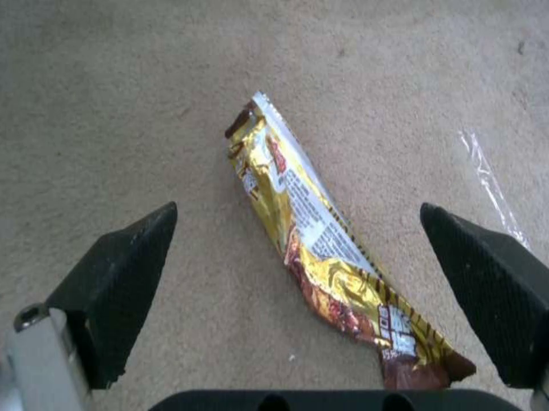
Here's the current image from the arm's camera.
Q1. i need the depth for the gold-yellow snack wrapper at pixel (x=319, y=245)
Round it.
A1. 20 cm

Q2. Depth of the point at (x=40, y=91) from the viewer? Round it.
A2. 21 cm

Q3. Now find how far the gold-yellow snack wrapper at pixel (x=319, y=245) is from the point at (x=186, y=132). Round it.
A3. 13 cm

